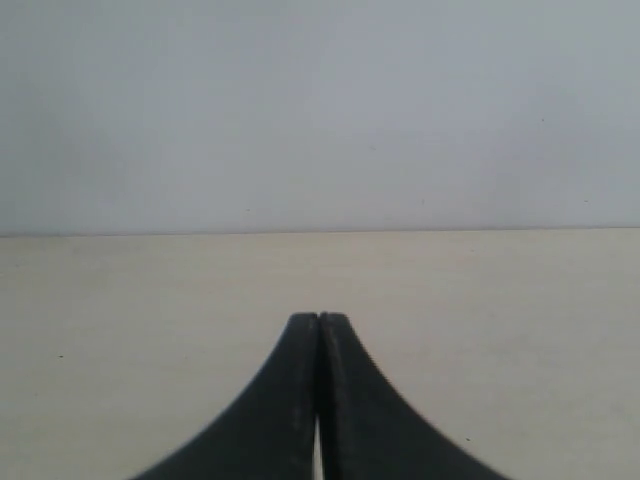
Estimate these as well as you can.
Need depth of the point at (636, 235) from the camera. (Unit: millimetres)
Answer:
726 millimetres from the camera.
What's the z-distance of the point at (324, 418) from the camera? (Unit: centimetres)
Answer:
Roughly 9.5 centimetres from the viewpoint.
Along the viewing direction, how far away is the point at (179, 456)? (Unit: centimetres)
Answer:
I'd say 6.2 centimetres.
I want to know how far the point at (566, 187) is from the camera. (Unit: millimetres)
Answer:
Approximately 727 millimetres.
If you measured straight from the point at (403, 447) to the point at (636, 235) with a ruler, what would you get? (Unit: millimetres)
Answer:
Just about 800 millimetres.
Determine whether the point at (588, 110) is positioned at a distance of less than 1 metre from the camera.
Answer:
yes
